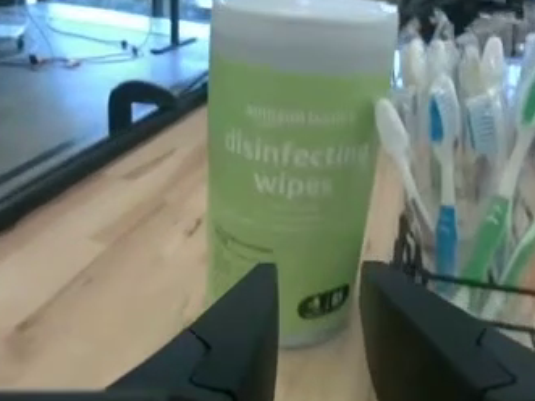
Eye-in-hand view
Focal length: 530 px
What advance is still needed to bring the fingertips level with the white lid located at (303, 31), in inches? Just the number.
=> 6.7
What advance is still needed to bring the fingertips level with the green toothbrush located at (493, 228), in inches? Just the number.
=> 5.3
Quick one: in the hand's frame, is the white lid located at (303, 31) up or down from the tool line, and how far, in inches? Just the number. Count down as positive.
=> -1.6
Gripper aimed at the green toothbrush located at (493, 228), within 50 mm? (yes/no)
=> no
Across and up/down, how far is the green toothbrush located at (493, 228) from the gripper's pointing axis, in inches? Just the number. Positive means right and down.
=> [3.7, 1.9]
